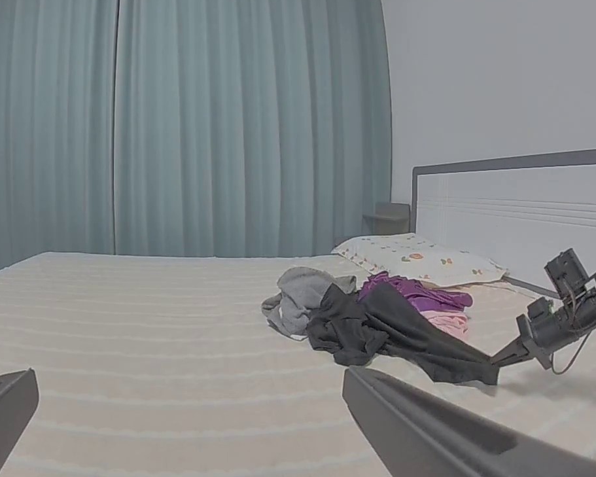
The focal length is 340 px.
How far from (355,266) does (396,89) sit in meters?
1.183

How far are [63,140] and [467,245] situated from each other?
217.8 centimetres

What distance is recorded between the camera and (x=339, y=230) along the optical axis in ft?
7.017

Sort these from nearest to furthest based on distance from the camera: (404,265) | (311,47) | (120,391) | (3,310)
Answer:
(120,391) < (3,310) < (404,265) < (311,47)

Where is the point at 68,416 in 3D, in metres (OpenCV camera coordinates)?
(-0.311, 0.271, 0.384)

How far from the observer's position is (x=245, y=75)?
1853mm

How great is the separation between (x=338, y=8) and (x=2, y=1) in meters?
2.284

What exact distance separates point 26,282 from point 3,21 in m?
1.921

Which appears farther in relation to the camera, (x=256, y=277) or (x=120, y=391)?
(x=256, y=277)

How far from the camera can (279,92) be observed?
1.916m

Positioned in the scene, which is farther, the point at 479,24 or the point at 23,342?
the point at 479,24

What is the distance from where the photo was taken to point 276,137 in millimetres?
1946

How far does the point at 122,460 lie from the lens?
1.111ft

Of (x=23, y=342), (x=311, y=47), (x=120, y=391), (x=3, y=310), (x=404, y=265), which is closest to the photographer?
(x=120, y=391)

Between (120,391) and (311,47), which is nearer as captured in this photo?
(120,391)

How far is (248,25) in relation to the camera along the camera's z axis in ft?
5.963

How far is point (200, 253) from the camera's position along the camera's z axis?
6.308 ft

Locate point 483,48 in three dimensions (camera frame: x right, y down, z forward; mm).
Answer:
(816, -746, 1269)

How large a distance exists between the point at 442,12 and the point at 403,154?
79.7 centimetres

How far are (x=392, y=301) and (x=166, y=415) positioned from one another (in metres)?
0.544

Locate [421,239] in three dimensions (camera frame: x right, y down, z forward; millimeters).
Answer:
(602, 8, 1683)

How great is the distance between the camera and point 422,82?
1745 mm

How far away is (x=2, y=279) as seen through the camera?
36.48 inches
